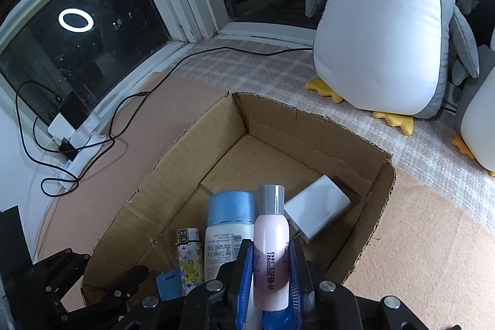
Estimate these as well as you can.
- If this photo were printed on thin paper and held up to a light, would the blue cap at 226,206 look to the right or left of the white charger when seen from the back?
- Right.
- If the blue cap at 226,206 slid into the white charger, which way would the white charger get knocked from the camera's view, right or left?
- Right.
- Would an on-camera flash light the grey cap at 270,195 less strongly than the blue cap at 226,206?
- No.
